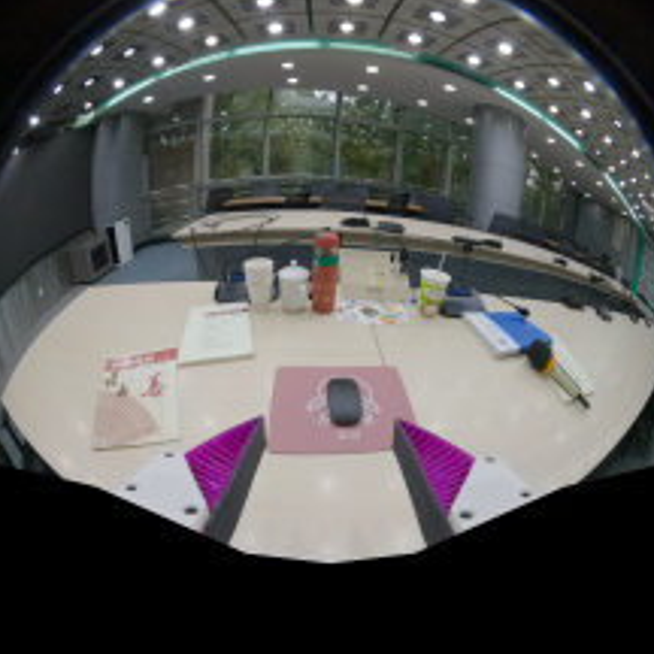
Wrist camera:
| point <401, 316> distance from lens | 76 cm |
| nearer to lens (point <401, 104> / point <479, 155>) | Point <479, 155> |
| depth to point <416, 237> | 179 cm |
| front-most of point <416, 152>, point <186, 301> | Point <186, 301> |
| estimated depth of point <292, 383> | 51 cm |
